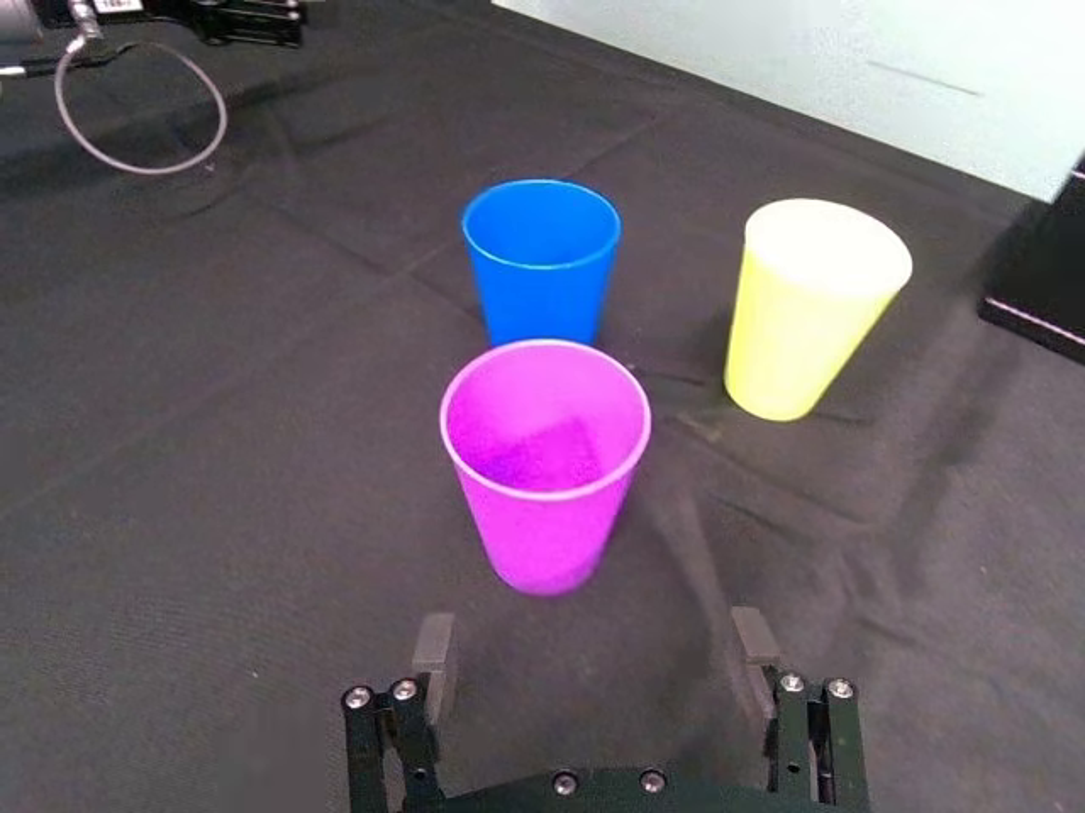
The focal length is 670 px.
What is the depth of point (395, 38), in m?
0.601
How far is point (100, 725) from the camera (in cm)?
22.1
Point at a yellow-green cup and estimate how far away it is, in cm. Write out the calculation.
Position in the image: (826, 266)
Endpoints: (804, 414), (835, 203)
Apparent span = √((835 − 804)² + (414 − 203)²) = 213 px
True span ≈ 9.3 cm
Depth = focal length × true span / apparent span = 670 × 9.3 / 213 = 29.3 cm
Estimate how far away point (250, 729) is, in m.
0.221
